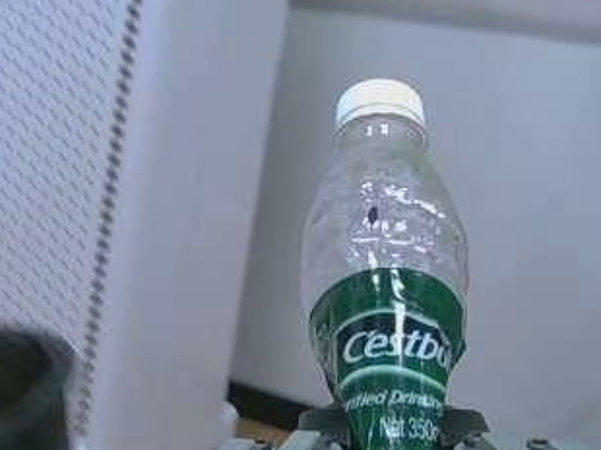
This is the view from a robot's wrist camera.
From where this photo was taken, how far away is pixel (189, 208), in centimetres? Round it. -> 83 cm
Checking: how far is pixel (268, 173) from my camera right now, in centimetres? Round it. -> 124 cm
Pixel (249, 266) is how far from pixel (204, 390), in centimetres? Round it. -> 34 cm
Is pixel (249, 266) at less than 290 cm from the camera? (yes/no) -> yes
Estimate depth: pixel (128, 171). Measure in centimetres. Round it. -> 73 cm
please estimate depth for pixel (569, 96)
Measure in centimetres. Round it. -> 104 cm
